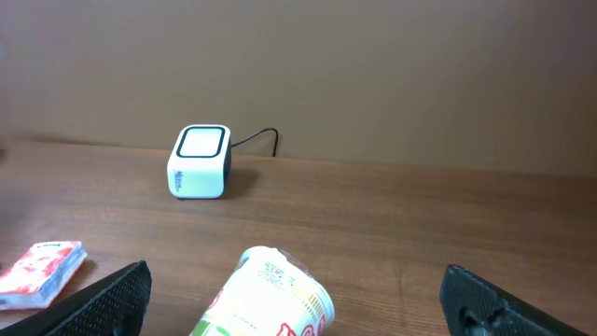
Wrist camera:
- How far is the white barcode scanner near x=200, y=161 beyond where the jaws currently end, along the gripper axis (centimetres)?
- 36.8 centimetres in the pointing direction.
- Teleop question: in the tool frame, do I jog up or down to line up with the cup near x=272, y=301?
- Shift down.
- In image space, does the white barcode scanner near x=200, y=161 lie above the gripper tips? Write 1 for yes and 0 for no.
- 1.
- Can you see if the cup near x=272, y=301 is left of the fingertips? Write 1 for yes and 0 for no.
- 1
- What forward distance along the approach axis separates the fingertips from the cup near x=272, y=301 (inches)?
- It's 3.4 inches.
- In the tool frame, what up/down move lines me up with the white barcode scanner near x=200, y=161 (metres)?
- Shift 0.121 metres down.
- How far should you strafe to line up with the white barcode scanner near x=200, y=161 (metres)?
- My estimate is 0.154 metres to the left.
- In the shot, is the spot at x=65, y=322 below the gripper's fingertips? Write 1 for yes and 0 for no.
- 1.
